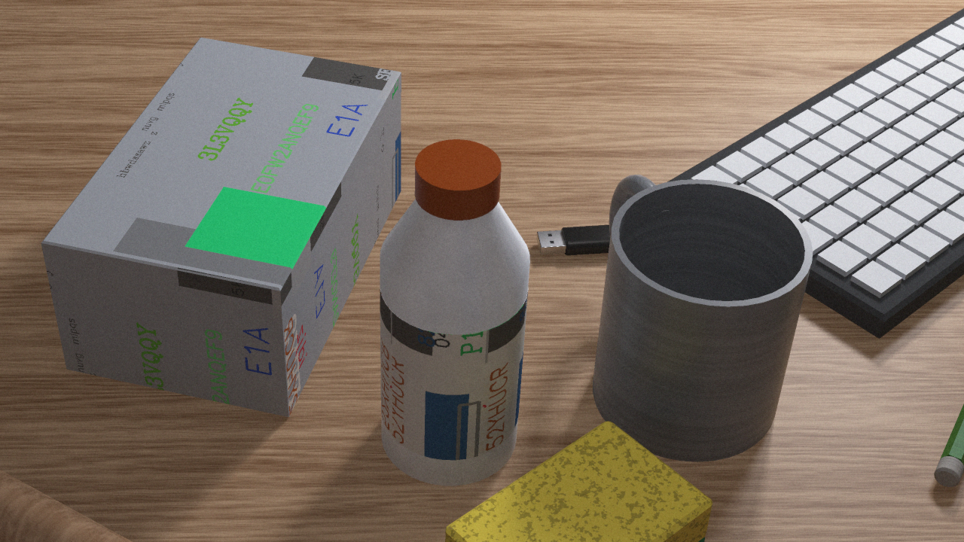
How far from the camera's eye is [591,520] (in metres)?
0.530

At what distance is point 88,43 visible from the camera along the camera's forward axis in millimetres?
812

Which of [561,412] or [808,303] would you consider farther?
[808,303]

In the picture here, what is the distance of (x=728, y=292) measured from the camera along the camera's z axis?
2.049 ft

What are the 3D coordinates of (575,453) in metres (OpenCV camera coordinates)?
(0.035, 0.069, 0.555)

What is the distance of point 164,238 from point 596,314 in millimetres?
196

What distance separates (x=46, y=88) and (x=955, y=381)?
48.0 centimetres

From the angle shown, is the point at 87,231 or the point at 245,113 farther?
the point at 245,113

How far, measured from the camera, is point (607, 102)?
0.787m

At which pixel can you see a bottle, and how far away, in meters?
(453, 321), 0.520 meters

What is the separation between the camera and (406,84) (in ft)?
2.601

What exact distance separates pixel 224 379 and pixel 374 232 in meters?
0.120

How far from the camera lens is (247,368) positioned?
0.588 m

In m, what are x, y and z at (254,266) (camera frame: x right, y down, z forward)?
(-0.087, -0.002, 0.565)

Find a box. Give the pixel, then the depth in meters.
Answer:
(229, 226), 0.583 meters

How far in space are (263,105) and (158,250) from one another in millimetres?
106

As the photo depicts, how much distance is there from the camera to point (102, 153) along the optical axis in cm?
73.5

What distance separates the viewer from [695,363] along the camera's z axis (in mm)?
556

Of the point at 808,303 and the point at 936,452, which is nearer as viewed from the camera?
the point at 936,452
